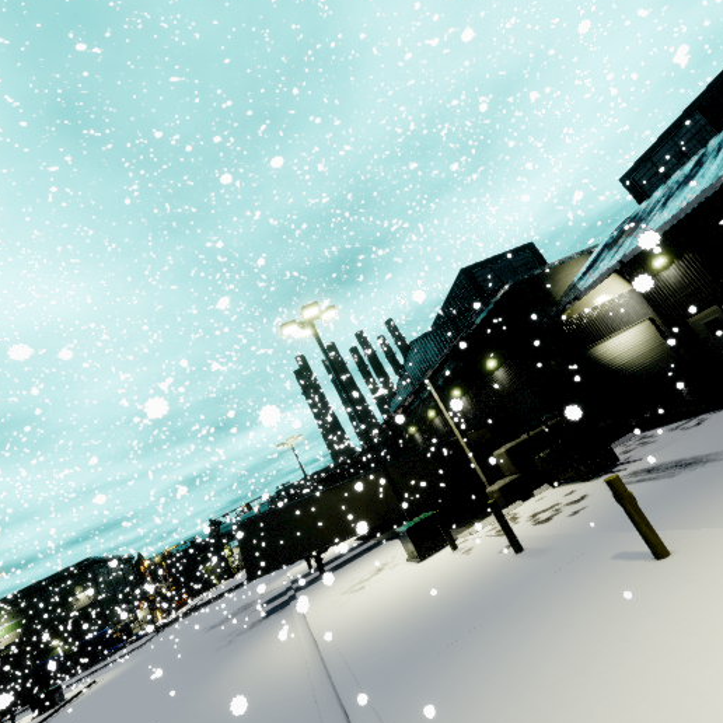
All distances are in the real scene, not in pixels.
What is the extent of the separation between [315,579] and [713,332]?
21.9 m

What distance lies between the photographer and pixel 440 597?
375 inches

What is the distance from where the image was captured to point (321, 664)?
32.4ft

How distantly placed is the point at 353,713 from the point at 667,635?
419 cm

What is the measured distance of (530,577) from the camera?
7.97 meters

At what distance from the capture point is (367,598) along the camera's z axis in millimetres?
12863

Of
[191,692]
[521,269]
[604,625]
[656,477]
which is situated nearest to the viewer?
[604,625]

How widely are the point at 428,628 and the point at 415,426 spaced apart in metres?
29.4

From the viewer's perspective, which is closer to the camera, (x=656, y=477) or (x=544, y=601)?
(x=544, y=601)

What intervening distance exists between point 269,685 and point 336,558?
18250 millimetres

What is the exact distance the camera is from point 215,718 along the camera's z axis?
33.8 feet

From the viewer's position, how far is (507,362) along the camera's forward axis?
907 inches

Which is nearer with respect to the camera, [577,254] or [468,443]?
[468,443]

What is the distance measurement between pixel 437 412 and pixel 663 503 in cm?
2382

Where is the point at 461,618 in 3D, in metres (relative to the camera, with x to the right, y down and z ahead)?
(1.71, 4.41, 7.75)

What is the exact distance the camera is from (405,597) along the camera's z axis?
10930mm

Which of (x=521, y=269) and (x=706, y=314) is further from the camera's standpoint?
(x=521, y=269)

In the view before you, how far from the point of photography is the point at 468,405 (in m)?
28.2

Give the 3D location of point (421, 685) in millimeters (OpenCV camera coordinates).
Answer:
(799, 4397, 6109)

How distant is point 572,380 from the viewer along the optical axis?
1929 cm

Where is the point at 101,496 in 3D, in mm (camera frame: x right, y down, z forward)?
(-4101, 2133, 6963)

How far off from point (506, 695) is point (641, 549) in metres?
3.32

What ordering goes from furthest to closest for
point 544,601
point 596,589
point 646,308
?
1. point 646,308
2. point 544,601
3. point 596,589
